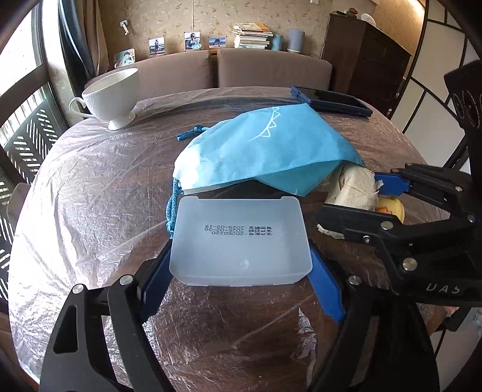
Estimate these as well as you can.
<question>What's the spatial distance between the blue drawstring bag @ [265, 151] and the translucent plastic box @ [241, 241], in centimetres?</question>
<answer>around 5.4 cm</answer>
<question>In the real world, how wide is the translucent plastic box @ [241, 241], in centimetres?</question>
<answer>around 5.2 cm</answer>
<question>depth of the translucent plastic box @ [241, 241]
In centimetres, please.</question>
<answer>around 10.1 cm</answer>
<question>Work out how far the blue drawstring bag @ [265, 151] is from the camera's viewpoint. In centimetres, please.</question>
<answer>around 10.7 cm</answer>
